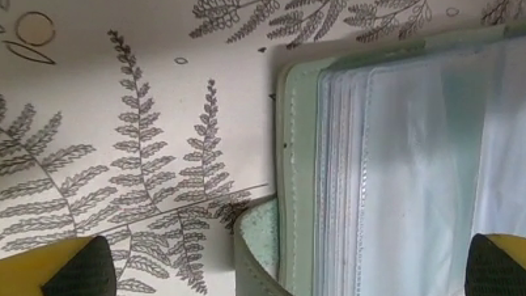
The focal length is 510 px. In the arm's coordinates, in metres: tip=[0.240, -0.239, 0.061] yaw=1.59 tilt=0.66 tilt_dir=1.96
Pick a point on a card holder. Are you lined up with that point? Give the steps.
Card holder: at (421, 144)
Where the gripper would land if lowered straight down: (183, 174)
Gap right in the image ≈ 0.083 m
Gap up in the image ≈ -0.010 m (measured in the arm's xy plane; from this camera angle, the point appears above the landing spot)
Image right, in the arm's axes = (cos(yaw), sin(yaw)) = (cos(1.59), sin(1.59)) = (-0.019, 1.000)
Image up, in the arm's axes = (-sin(yaw), cos(yaw)) = (-1.000, -0.019)
Move = gap right × image right + gap up × image up = 0.083 × (-0.019, 1.000) + (-0.010) × (-1.000, -0.019) = (0.008, 0.083) m
Target = tip + move = (0.240, -0.239) + (0.008, 0.083) = (0.248, -0.156) m
Distance to move = √(0.008² + 0.083²) = 0.083 m
Lined up (within 0.02 m)? 0.083 ≥ 0.02, so no
